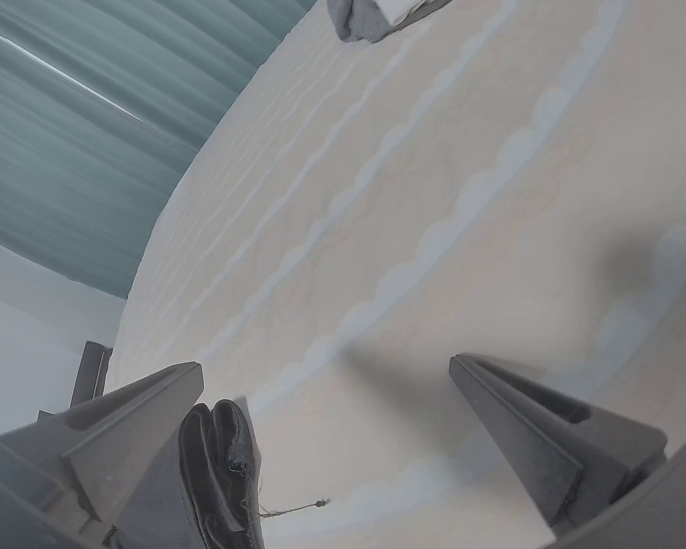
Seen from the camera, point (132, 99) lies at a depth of 99.5 cm.
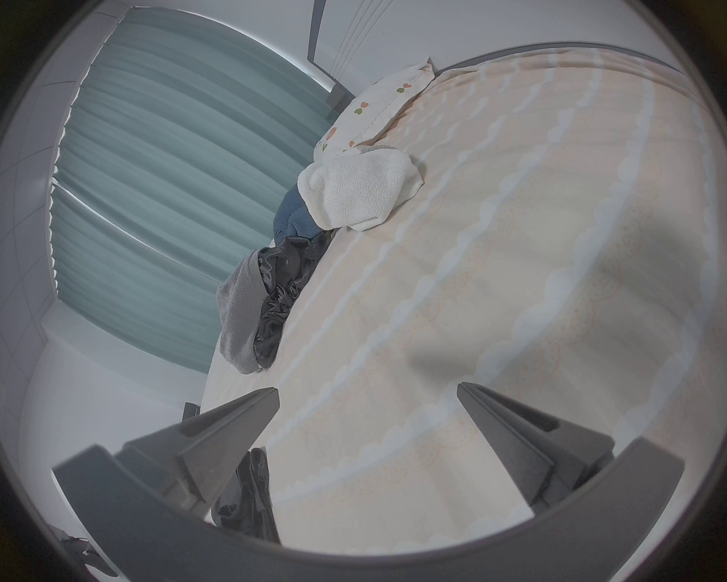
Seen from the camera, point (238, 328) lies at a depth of 30.2 cm.
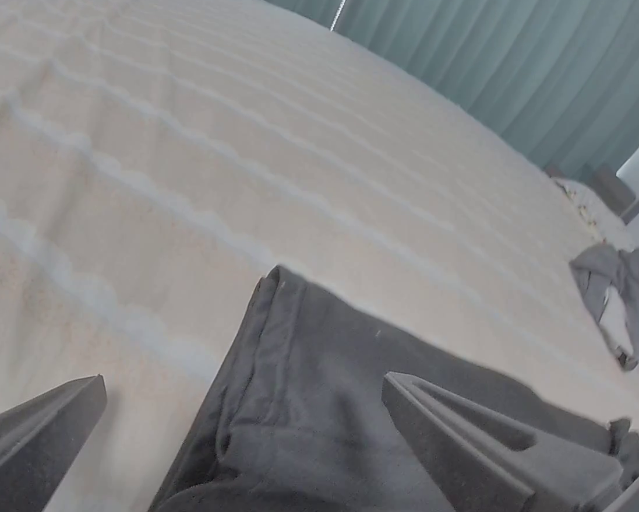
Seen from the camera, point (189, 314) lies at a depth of 13.6 cm.
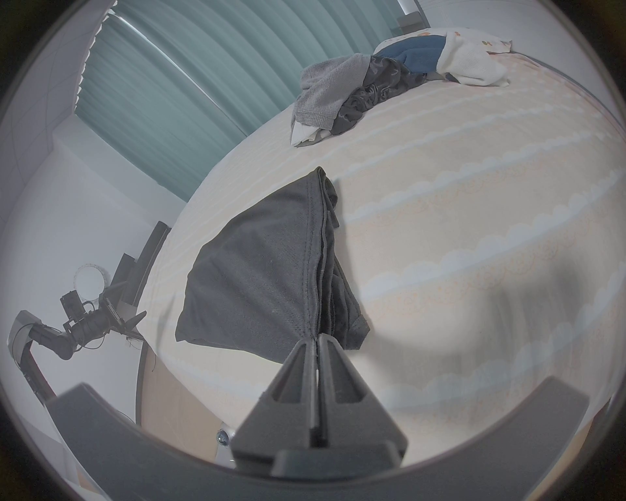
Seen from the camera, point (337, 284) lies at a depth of 11.8 cm.
